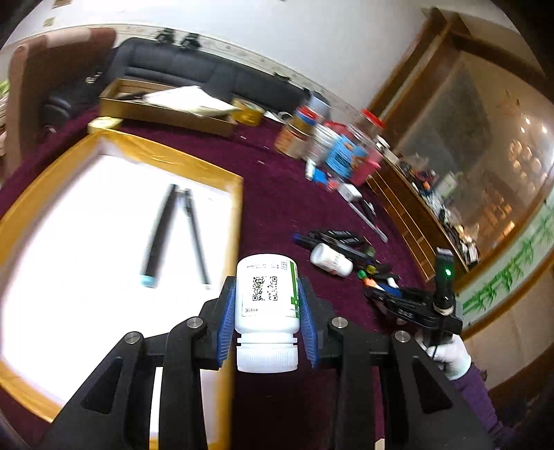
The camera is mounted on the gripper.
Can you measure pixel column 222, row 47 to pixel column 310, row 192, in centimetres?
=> approx. 151.9 centimetres
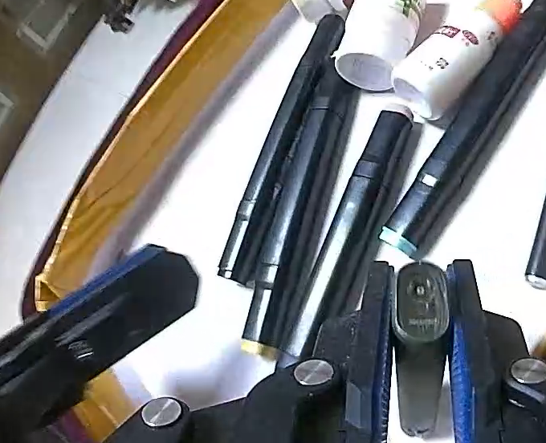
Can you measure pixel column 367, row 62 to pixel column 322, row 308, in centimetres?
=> approx. 10.4 centimetres
